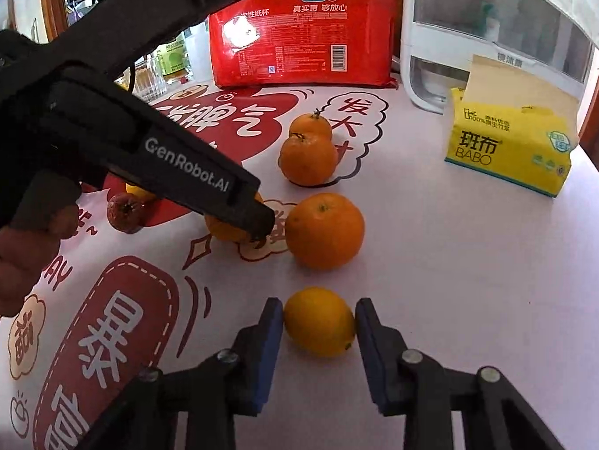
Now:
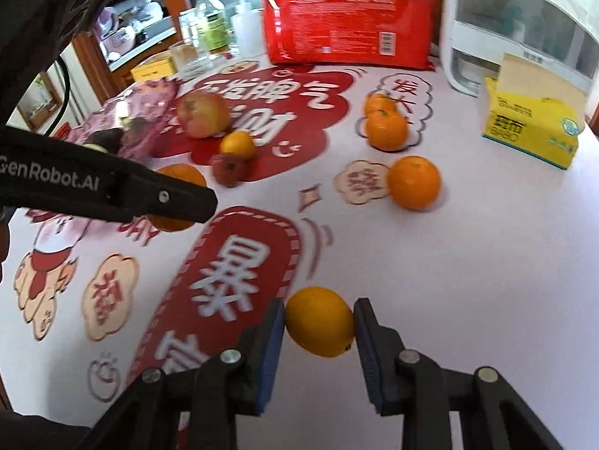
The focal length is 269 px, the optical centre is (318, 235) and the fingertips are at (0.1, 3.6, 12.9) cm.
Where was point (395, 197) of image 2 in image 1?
[293, 252]
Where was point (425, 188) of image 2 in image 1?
[333, 241]
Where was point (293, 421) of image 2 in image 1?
out of view
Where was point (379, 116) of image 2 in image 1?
[294, 141]
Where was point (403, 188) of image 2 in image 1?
[302, 241]
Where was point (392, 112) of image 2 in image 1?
[315, 136]
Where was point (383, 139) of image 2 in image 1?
[298, 171]
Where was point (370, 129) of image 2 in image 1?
[285, 159]
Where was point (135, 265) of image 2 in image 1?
[44, 309]
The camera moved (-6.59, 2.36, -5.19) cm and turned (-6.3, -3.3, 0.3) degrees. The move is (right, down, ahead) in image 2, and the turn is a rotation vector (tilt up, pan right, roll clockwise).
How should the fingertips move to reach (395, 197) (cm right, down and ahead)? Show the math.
In image 1: (293, 252)
Lens distortion: small
Without the rotation = (293, 252) rotated by (6.3, 3.3, -0.3) degrees = (309, 222)
Parallax in x = 309 - 395 = -86 px
Pixels from centre = 309 - 318 = -9 px
Depth = (focal length * move right - pixels from centre * move ahead) / parallax = (269 * (-6.59) - (-9) * (-5.19)) / (-86) = (-1772.71 - 46.71) / (-86) = -1819.42 / (-86) = 21.2 cm
Right of the camera ~ 6.3 cm
Down from the camera ~ -3.1 cm
From the fingertips = (right, down, depth) - fingertips = (6.3, -3.1, 21.2) - (0.1, 3.6, 12.9) = (6.2, -6.7, 8.3) cm
If I closed now, would that point be between the fingertips? no
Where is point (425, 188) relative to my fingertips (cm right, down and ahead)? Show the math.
In image 1: (333, 241)
Lens distortion: too large to triangulate
Depth ~ 19.0 cm
Right of the camera ~ 8.1 cm
Down from the camera ~ -3.6 cm
From the fingertips = (right, down, depth) - fingertips = (8.1, -3.6, 19.0) - (0.1, 3.6, 12.9) = (8.0, -7.2, 6.1) cm
If I closed now, would that point be between the fingertips? no
